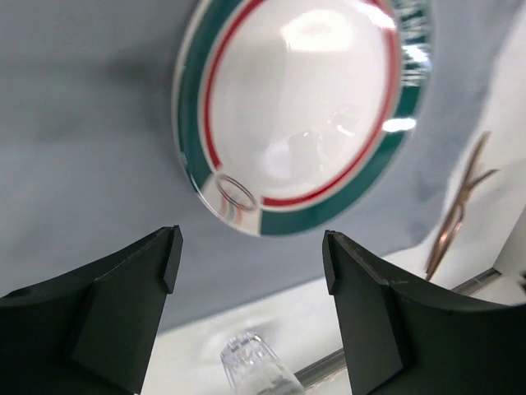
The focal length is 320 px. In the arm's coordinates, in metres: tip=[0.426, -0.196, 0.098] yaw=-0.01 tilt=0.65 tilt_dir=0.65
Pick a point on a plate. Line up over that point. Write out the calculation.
Plate: pixel (298, 94)
Spot straight below the gripper: (198, 182)
Error right in the image ≈ 0.079 m
Error up in the image ≈ 0.045 m
Image right, in the arm's axes = (cos(yaw), sin(yaw)) = (cos(-0.01), sin(-0.01)) = (1.000, -0.010)
Image up, in the arm's axes = (-sin(yaw), cos(yaw)) = (0.010, 1.000)
Move = error right * image right + error up * image up = 0.079 * (1.000, -0.010) + 0.045 * (0.010, 1.000) = (0.079, 0.044) m
Target = tip + move = (0.426, -0.196) + (0.079, 0.044) = (0.505, -0.152) m
Length of the move = sqrt(0.079^2 + 0.044^2) = 0.090 m
Already lined up (within 0.02 m)? 0.090 >= 0.02, so no
